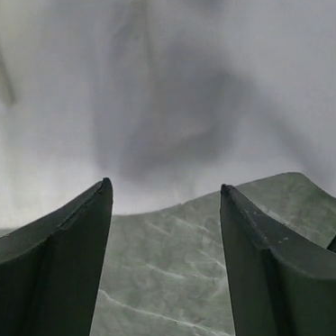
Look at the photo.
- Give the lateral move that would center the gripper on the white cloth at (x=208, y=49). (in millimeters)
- 17 millimeters right
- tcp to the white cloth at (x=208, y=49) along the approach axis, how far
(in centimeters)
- 3.7 centimeters
